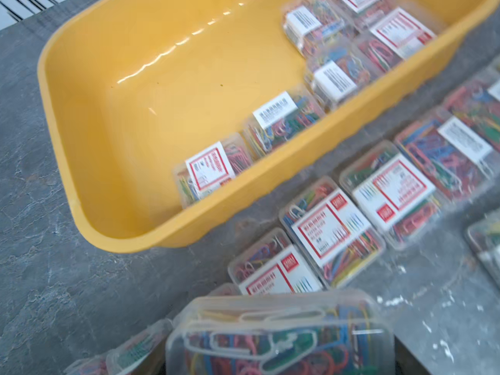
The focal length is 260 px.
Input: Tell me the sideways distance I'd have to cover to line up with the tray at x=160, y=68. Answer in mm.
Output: 142 left
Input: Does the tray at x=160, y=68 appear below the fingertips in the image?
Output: no
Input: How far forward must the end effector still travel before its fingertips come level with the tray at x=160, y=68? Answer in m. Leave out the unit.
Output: 0.267
